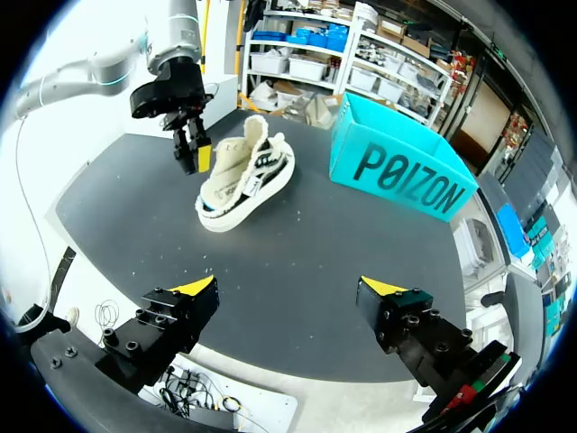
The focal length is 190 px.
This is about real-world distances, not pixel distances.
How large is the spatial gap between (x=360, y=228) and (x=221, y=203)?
0.27 meters

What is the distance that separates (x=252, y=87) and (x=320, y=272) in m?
2.81

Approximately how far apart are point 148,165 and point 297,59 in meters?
2.03

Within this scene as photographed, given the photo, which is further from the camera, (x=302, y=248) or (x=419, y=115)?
(x=419, y=115)

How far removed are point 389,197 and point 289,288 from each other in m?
0.33

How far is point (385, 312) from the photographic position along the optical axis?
0.248 feet

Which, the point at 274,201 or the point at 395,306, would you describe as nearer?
the point at 395,306

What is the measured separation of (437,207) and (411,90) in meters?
2.08

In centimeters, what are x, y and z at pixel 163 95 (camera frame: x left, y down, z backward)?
(16.4, -15.5, -17.1)

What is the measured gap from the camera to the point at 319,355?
0.689 ft

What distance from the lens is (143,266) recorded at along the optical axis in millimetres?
242

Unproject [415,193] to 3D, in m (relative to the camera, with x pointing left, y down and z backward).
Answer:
(-0.308, -0.051, -0.392)

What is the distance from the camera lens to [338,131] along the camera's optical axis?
17.88 inches

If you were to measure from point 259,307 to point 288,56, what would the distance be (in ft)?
8.03

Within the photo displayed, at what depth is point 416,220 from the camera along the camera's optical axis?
40.3 centimetres

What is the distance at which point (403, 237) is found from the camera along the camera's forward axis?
1.192 ft

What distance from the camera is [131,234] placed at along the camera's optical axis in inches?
10.59

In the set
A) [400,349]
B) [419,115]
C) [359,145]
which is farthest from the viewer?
[419,115]

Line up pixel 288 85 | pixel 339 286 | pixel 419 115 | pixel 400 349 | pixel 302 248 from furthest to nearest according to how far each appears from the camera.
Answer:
1. pixel 288 85
2. pixel 419 115
3. pixel 302 248
4. pixel 339 286
5. pixel 400 349

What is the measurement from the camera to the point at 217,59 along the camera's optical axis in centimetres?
153.9

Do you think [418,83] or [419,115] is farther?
[419,115]

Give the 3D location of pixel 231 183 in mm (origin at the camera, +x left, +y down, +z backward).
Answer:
(109, -58, -343)

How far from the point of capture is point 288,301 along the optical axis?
10.10 inches
